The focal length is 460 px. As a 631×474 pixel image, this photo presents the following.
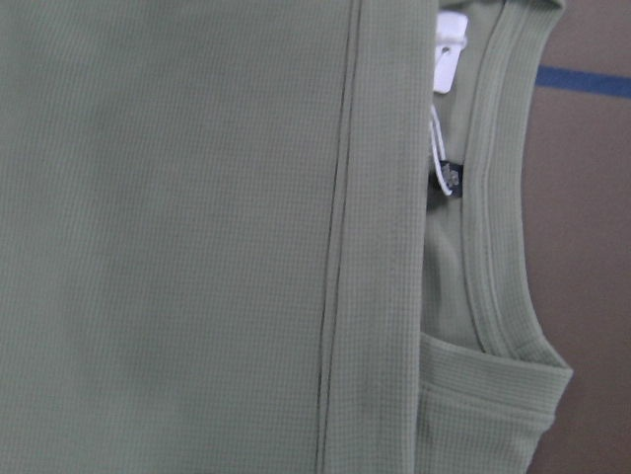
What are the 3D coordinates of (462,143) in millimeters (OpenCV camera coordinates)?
(64, -40, 201)

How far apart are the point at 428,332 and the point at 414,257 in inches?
1.26

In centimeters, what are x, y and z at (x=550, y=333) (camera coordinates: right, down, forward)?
(9.9, 4.2, 19.4)

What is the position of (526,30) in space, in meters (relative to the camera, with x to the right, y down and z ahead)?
(0.096, -0.093, 0.207)

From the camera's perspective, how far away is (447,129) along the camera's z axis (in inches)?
7.92

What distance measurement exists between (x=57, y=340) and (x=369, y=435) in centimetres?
13.3

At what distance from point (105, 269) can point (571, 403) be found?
20.3cm

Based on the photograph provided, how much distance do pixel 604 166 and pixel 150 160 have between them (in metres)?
0.20

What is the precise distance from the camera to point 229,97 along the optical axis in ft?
0.66

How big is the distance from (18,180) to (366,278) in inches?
6.16

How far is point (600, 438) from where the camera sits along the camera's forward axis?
0.19 m

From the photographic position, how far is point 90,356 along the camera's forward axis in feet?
0.61

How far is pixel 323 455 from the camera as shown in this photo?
0.18 m

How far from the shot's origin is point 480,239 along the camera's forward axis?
195 millimetres

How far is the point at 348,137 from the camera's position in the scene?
19.9cm

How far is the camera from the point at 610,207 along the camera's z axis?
7.88 inches

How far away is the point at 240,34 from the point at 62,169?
0.10 meters

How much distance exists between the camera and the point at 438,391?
0.19 metres
